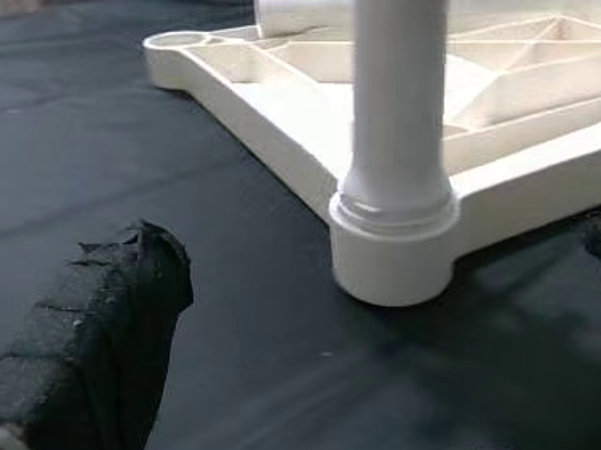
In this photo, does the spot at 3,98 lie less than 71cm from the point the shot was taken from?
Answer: yes
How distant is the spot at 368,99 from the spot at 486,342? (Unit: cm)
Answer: roughly 10.0cm
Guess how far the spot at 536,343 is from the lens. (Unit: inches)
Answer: About 9.2in from the camera.
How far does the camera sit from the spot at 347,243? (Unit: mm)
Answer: The depth is 247mm.
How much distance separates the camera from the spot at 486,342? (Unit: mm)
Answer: I'd say 237mm.
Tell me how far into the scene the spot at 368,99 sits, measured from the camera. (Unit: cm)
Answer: Estimated at 22.2cm.
